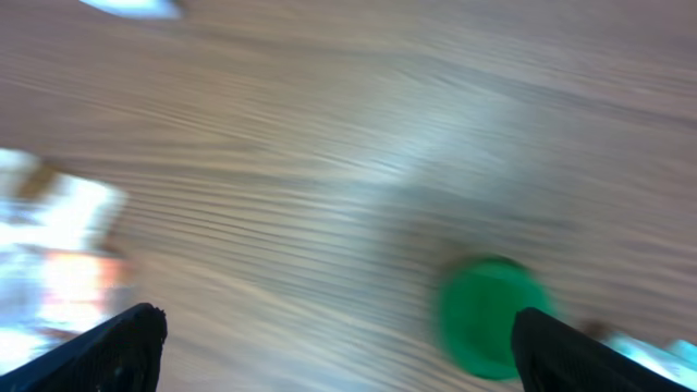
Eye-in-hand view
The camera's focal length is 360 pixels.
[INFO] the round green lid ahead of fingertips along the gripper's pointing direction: 8.5 centimeters
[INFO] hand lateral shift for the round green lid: 8.1 centimeters to the right
